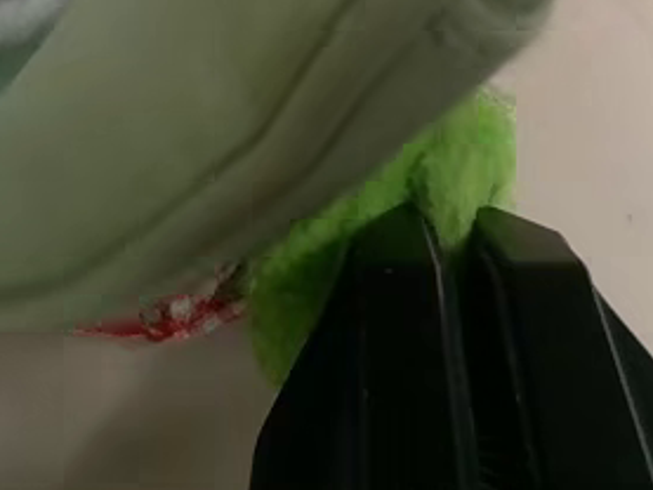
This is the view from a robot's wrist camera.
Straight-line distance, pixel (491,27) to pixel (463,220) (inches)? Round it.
Around 1 in.
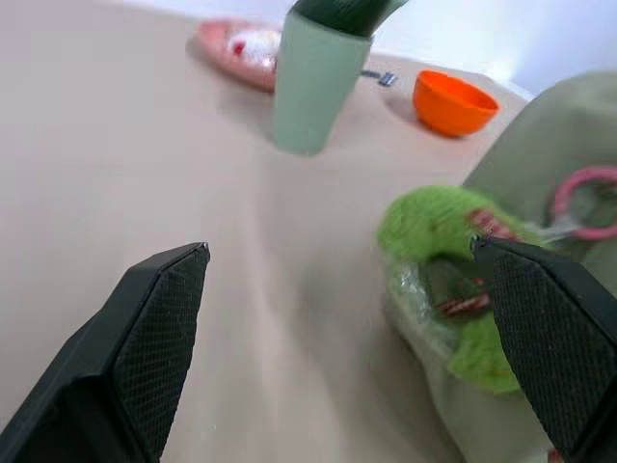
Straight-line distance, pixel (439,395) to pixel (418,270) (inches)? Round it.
Around 2 in.
